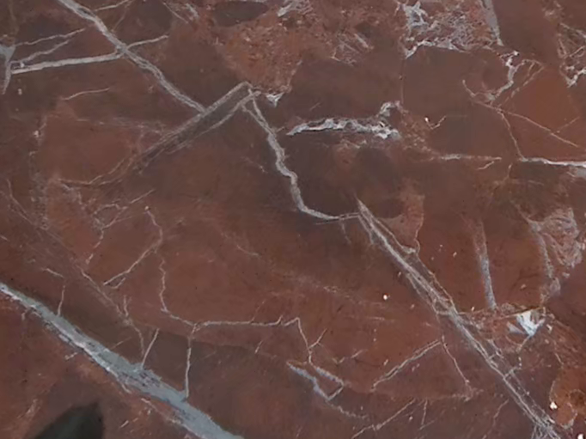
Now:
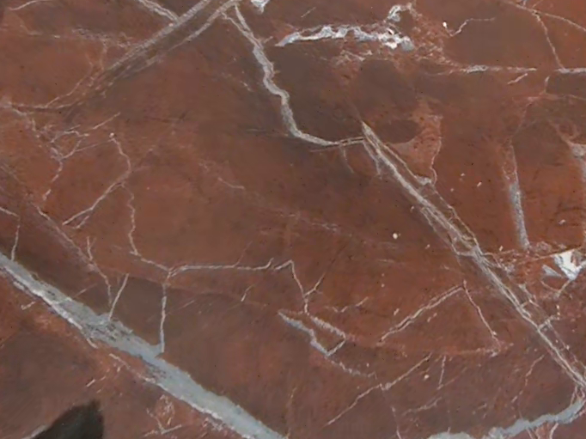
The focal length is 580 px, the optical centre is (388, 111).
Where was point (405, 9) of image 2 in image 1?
[394, 106]
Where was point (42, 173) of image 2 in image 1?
[86, 240]
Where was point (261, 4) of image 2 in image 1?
[275, 99]
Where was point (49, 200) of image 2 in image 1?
[91, 264]
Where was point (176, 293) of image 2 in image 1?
[199, 345]
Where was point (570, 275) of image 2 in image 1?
[530, 331]
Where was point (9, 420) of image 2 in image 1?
out of view
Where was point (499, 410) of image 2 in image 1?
out of view
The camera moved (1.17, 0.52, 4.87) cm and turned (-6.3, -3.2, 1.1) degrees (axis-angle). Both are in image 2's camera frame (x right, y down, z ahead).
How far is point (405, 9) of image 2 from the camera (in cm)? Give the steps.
Match in image 1: (394, 106)
Lens distortion: small, but non-square pixels can throw off triangulation
Depth ≈ 24.4 cm
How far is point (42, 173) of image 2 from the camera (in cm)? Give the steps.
Match in image 1: (86, 240)
Lens distortion: small, but non-square pixels can throw off triangulation
Depth ≈ 21.4 cm
